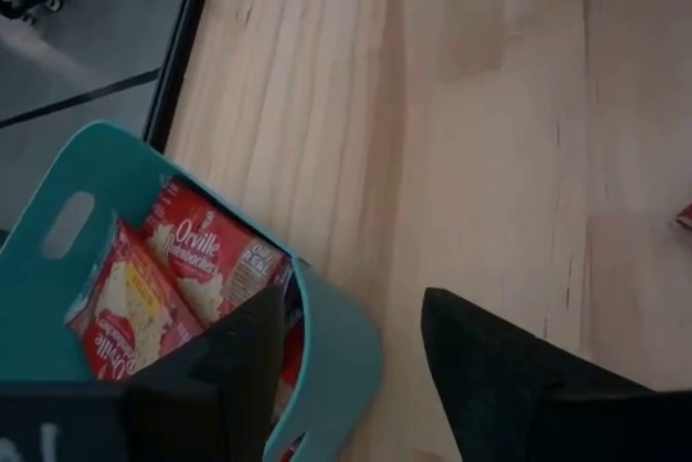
fingertip distance (the teal basket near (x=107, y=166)): 27cm
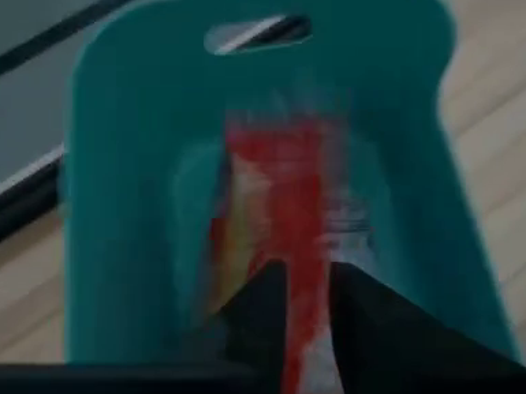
fingertip distance (the teal basket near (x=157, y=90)): 17cm
